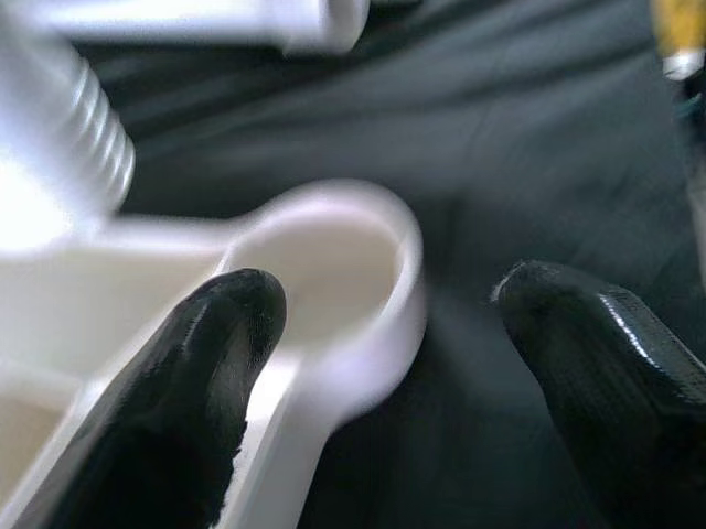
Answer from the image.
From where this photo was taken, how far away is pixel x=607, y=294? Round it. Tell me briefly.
Around 7 centimeters.
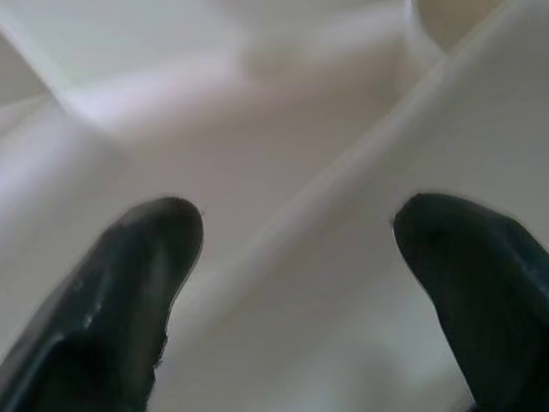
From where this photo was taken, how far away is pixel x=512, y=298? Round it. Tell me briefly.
Around 6 centimeters.
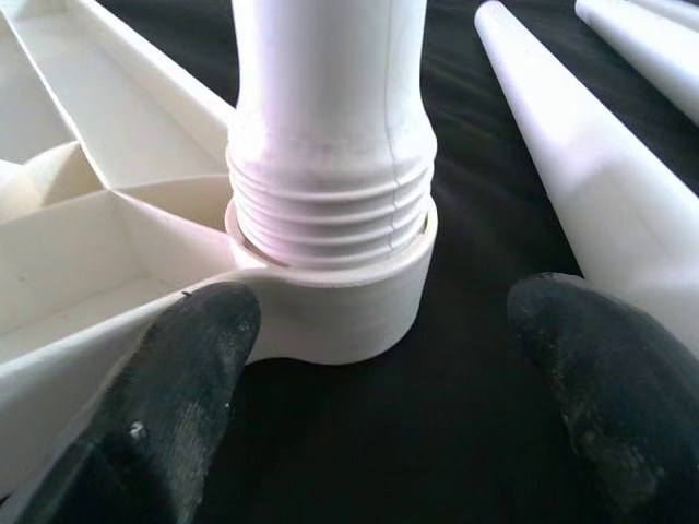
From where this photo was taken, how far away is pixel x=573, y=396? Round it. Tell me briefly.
Around 8 centimeters.
